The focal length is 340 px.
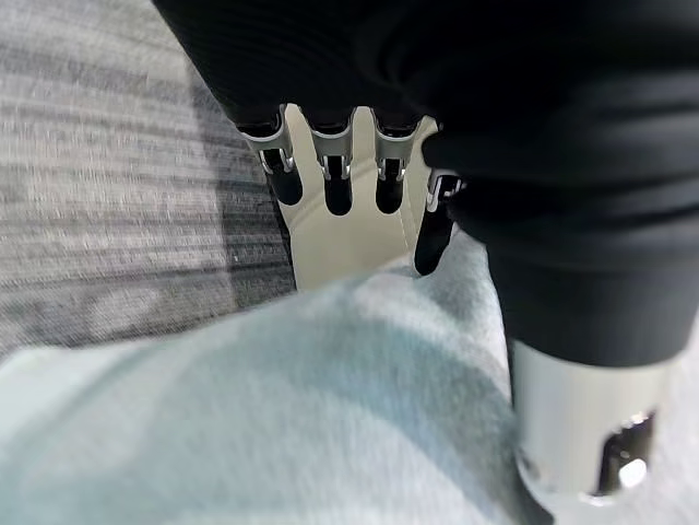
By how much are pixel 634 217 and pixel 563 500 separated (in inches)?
2.77

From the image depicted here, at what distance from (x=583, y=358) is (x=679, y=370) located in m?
0.069

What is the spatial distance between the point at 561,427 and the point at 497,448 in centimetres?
3.3

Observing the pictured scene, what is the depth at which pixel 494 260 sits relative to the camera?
0.224 ft

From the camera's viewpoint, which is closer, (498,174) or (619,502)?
(498,174)

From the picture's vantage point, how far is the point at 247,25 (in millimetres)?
63

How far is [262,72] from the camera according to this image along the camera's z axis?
0.246ft

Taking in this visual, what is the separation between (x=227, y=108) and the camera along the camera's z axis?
98mm

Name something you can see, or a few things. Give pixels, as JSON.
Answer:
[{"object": "cushion", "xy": [273, 416]}]

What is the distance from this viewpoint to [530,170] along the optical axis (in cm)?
5.1

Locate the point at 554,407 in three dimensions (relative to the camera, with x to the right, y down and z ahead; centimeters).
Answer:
(4.1, 2.6, 7.2)

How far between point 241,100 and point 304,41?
0.030 meters

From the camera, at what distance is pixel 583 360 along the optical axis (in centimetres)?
6.4

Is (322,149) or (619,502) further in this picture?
(322,149)

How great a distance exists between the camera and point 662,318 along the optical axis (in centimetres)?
5.7

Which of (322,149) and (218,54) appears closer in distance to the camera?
(218,54)

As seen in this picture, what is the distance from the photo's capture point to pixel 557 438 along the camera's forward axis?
75 mm

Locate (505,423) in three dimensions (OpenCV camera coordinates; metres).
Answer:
(0.044, 0.042, 0.103)
